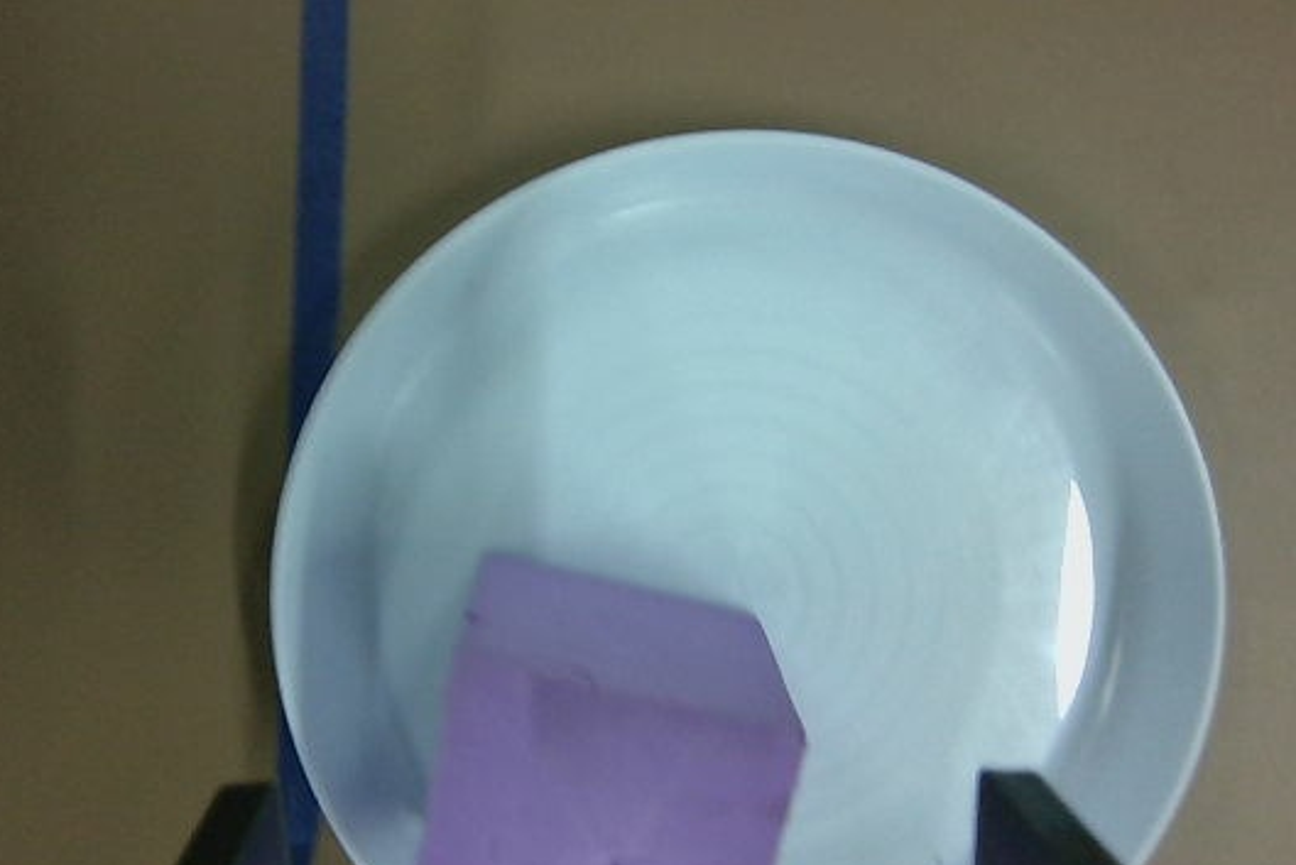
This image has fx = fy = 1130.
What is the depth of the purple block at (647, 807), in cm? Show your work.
Physical size ≈ 5.6 cm
Edges: (436, 765), (777, 833)
Apparent size = √((777 − 436)² + (833 − 765)²) = 348 px
Distance from the camera = focal length × physical size ÷ apparent size = 1130 × 5.6 ÷ 348 = 18.2 cm
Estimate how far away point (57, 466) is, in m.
0.245
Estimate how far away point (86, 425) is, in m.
0.244
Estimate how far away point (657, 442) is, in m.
0.237
